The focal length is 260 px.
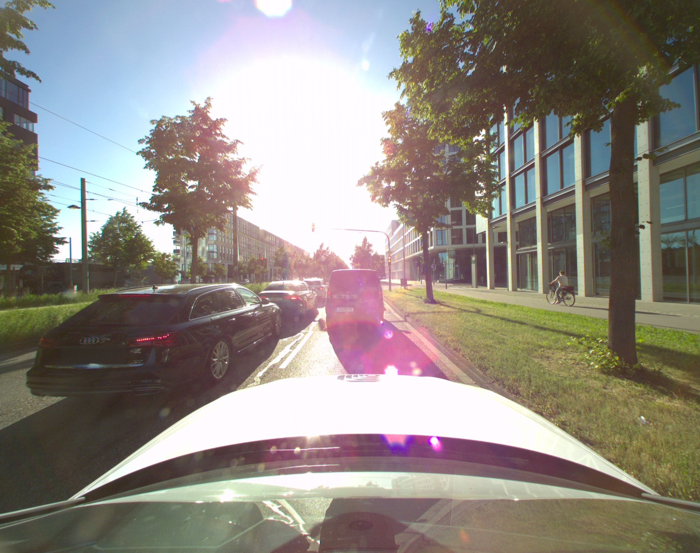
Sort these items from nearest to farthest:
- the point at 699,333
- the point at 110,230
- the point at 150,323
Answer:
the point at 150,323
the point at 699,333
the point at 110,230

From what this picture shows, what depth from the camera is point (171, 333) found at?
3.18 meters

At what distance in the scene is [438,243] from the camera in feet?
162

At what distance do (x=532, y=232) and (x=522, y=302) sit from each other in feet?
43.3

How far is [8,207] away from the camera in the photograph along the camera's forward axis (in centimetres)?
1449

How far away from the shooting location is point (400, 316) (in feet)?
33.9

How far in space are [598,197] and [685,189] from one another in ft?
17.6

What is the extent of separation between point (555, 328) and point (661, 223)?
557 inches

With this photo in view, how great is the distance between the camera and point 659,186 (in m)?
12.9

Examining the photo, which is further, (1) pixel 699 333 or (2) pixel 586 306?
(2) pixel 586 306

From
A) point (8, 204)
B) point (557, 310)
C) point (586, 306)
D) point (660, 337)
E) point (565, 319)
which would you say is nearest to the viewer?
point (660, 337)

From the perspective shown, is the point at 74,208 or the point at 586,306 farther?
the point at 74,208

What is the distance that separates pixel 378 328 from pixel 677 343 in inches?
248

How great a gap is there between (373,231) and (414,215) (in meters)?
10.6

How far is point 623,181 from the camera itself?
12.1 ft

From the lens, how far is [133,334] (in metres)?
2.98

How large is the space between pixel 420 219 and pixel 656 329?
880 cm

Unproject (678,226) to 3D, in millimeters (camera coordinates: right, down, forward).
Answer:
(16352, -2403, 13244)

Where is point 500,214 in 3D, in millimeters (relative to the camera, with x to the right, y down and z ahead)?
(14845, -6069, 26804)

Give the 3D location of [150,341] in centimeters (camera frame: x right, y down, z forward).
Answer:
(-237, 76, 303)

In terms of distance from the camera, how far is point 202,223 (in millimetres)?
16126

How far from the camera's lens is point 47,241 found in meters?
23.9

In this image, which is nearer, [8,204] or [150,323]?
[150,323]
